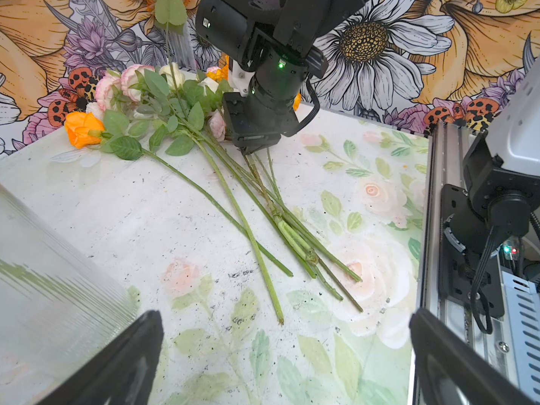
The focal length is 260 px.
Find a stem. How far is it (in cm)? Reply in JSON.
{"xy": [146, 151], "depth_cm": 46.4}
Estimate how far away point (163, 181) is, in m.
0.434
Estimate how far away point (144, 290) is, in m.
0.311
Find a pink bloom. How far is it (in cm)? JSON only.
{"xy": [108, 82], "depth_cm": 50.7}
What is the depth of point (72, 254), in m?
0.216
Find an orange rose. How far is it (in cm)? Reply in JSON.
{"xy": [80, 121], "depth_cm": 46.0}
